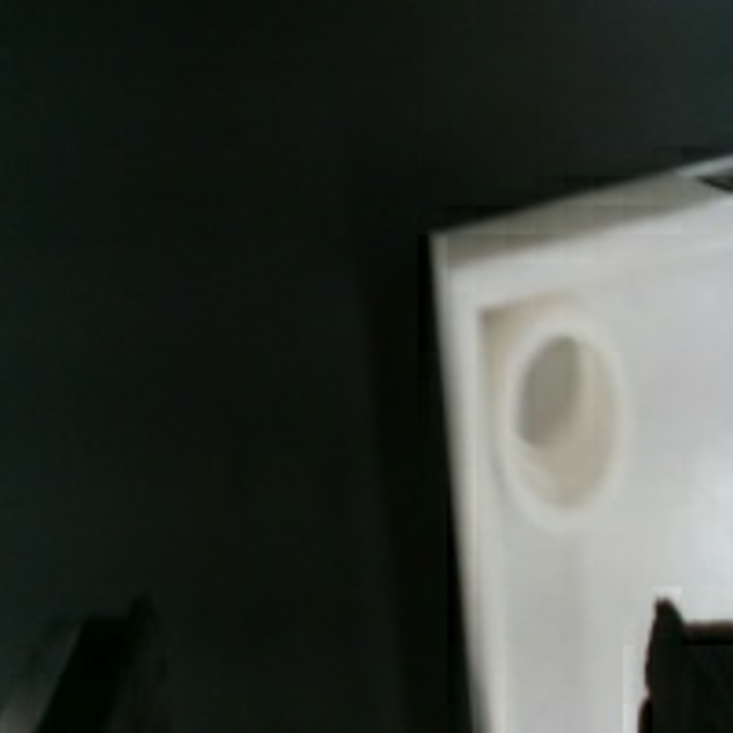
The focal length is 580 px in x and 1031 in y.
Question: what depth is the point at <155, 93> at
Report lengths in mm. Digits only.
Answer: 154

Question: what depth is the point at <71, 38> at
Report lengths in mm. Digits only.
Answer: 151

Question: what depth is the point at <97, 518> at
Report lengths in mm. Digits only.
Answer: 170

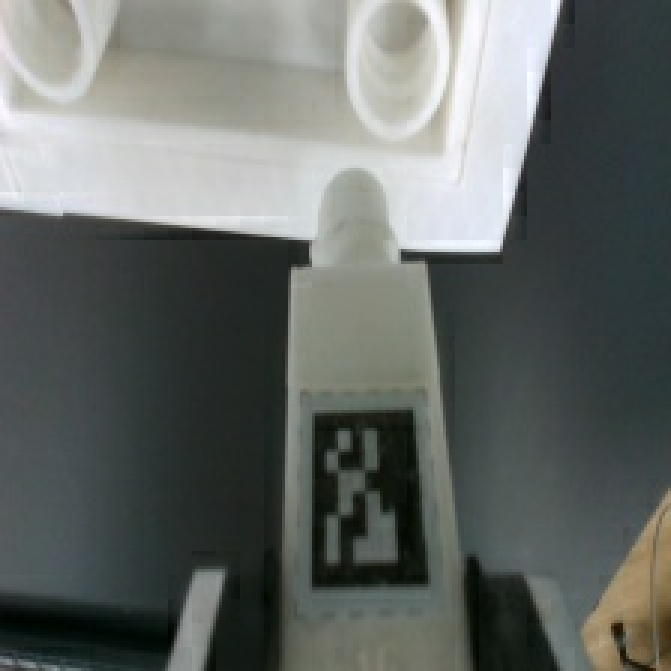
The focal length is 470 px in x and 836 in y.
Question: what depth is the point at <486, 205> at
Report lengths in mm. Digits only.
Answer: 177

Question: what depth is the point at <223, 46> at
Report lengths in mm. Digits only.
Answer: 176

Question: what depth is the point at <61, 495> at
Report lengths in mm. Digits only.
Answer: 330

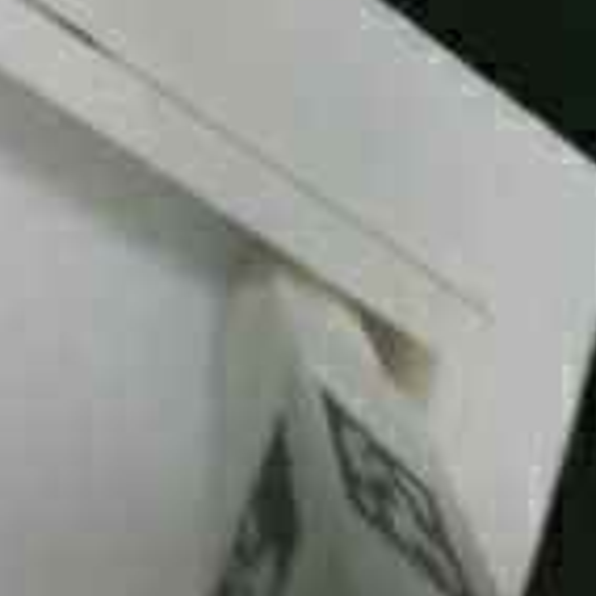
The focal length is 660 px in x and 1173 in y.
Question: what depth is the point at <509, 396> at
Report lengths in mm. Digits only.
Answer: 124

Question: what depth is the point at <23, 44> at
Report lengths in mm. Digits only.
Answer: 104

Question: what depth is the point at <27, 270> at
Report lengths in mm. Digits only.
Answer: 133

